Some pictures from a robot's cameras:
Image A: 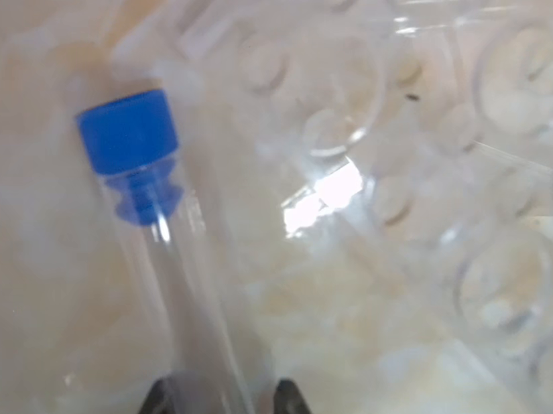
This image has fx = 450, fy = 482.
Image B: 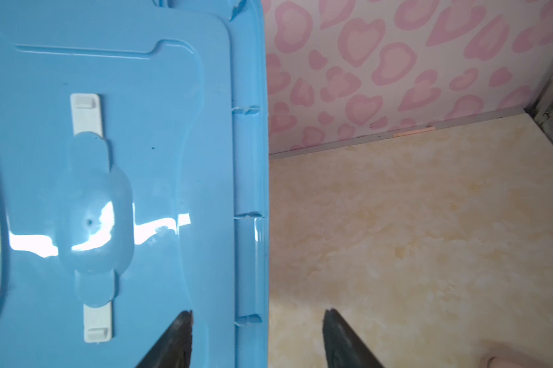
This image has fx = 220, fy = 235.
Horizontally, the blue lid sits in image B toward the left.
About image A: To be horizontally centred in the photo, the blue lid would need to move right.
